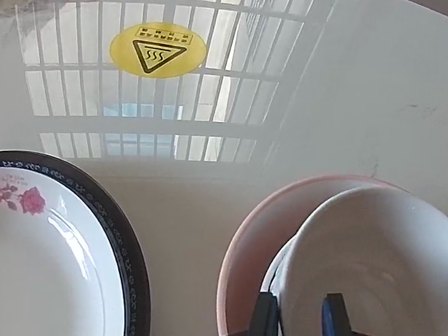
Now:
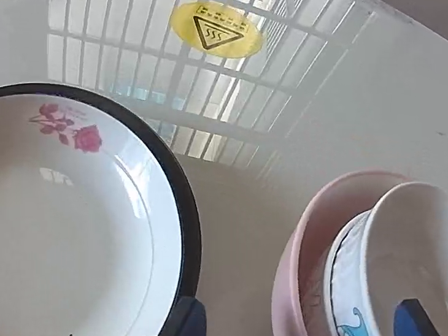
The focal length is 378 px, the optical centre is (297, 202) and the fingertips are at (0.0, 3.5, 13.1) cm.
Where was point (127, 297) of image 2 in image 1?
out of view
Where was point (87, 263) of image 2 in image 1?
[50, 320]
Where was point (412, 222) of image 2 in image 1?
[365, 227]
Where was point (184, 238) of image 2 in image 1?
[132, 281]
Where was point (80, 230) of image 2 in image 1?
[40, 289]
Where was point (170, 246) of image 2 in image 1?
[114, 293]
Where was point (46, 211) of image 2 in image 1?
[9, 276]
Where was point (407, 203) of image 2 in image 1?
[351, 210]
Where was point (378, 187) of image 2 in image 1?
[319, 198]
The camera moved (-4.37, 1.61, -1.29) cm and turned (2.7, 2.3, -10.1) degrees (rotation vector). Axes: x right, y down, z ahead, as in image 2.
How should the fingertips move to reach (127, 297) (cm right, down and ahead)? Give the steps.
In image 1: out of view, so can't triangulate
Depth: about 16.9 cm
Right of the camera: about -8.4 cm
Down from the camera: about 4.7 cm
From the fingertips = (right, down, depth) - fingertips = (-8.4, 4.7, 16.9) - (0.0, 3.5, 13.1) = (-8.4, 1.2, 3.8) cm
Between the fingers? no
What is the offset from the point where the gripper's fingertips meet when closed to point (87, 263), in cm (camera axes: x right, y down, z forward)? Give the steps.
In image 1: (50, 320)
Lens distortion: too large to triangulate
Depth: about 17.3 cm
Right of the camera: about -11.0 cm
Down from the camera: about 3.1 cm
From the fingertips = (right, down, depth) - fingertips = (-11.0, 3.1, 17.3) - (0.0, 3.5, 13.1) = (-11.0, -0.4, 4.2) cm
Between the fingers? no
